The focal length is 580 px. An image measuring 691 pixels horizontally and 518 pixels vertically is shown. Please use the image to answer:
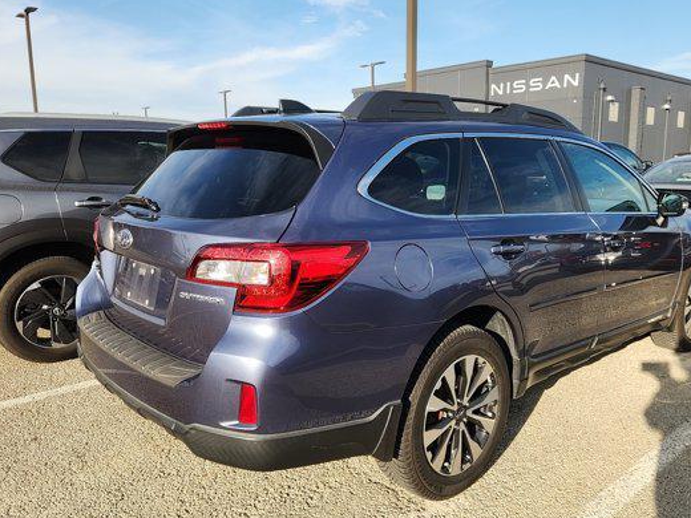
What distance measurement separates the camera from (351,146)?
7.73ft

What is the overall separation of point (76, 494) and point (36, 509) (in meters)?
0.16

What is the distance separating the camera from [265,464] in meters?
2.09

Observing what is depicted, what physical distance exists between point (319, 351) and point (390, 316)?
0.32 m

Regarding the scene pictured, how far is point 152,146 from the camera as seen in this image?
4859 mm

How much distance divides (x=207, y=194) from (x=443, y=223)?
100 cm

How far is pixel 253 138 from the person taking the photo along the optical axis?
2533mm

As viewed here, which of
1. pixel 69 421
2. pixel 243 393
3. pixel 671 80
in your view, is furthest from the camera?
pixel 671 80

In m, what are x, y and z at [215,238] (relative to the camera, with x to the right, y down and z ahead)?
(-0.47, -0.08, 2.15)

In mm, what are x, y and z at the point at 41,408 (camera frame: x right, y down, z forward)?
(-1816, 895, 3593)

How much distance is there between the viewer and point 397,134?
253cm

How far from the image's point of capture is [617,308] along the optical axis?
11.5ft

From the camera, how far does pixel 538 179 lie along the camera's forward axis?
3.12 m

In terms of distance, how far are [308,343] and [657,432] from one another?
7.59 ft

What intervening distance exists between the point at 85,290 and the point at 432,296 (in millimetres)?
1805

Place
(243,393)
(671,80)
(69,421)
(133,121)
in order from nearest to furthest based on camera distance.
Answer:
(243,393), (69,421), (133,121), (671,80)

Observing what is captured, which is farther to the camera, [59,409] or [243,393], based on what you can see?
[59,409]

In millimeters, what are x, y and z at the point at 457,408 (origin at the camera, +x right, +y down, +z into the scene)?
(503, 669, 2592)

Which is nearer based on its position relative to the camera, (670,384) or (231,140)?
(231,140)

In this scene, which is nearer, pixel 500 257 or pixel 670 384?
pixel 500 257

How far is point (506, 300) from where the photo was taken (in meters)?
2.69

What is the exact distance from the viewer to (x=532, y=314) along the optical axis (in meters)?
2.86

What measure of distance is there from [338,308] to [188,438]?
0.73 meters
